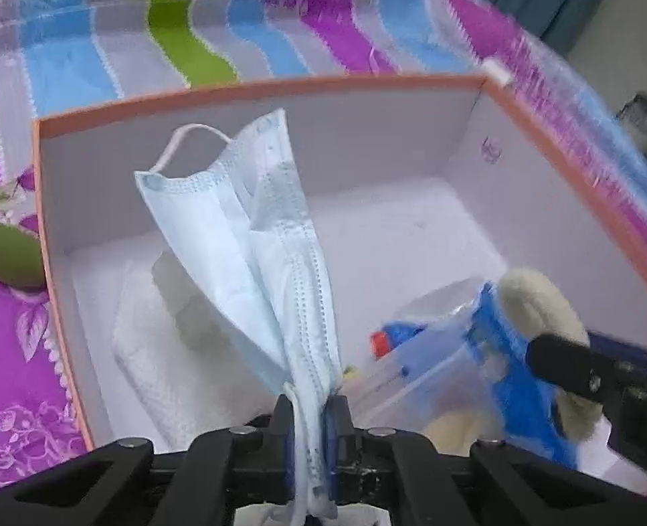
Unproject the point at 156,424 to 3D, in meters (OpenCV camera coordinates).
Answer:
(-0.096, 0.092, 0.266)

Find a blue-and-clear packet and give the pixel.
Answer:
[451, 353]

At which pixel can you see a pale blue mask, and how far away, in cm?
(263, 246), 19.0 cm

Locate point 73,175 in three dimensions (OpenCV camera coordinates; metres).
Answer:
(-0.145, -0.052, 0.264)

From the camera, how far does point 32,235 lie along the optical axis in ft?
0.962

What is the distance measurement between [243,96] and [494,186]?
225 mm

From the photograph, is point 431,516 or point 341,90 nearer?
point 431,516

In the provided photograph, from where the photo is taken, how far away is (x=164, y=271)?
32.5 cm

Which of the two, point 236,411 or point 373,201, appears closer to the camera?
point 236,411

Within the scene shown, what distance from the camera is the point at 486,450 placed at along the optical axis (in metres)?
0.093

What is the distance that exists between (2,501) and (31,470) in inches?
7.88

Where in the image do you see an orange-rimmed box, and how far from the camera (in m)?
(250, 87), 0.286 m

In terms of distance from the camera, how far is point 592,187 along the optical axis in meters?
0.316

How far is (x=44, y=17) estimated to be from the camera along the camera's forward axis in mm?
412

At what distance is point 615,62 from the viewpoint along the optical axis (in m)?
1.836

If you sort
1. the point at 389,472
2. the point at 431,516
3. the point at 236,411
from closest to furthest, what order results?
1. the point at 431,516
2. the point at 389,472
3. the point at 236,411

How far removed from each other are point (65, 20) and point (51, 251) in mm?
359

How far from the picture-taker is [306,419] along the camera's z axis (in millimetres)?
130

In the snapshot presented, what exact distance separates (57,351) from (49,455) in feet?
0.229

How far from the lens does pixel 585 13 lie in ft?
5.938
